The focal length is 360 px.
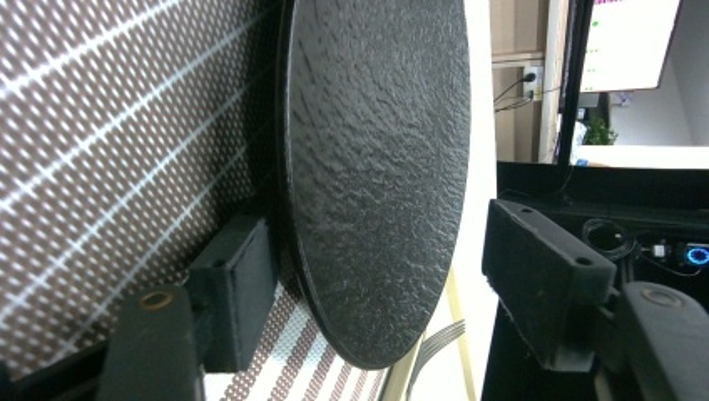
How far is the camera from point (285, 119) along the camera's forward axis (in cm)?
7.1

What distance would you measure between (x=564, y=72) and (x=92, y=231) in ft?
5.795

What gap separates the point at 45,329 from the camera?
0.210ft

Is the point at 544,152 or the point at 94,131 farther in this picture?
the point at 544,152

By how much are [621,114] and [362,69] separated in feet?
14.683

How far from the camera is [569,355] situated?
0.071 metres

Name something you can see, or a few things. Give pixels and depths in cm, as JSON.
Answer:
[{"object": "monitor", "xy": [627, 42], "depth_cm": 155.0}, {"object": "plate", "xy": [377, 151], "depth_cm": 14.6}]

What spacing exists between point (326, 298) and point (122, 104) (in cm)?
7.8

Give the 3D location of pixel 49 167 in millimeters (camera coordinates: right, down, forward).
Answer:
(-53, -6, 62)

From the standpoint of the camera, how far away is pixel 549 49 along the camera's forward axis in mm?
1461

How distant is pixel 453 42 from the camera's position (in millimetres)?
224

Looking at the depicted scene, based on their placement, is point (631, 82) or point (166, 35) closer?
point (166, 35)

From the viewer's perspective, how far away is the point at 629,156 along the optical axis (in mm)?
1434

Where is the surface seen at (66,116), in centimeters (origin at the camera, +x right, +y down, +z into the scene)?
(-5.1, -1.5, 6.4)

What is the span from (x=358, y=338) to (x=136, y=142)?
10.1 centimetres

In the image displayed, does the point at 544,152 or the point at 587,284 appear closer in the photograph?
the point at 587,284

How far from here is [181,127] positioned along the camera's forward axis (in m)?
0.084

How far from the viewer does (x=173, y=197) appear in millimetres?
84
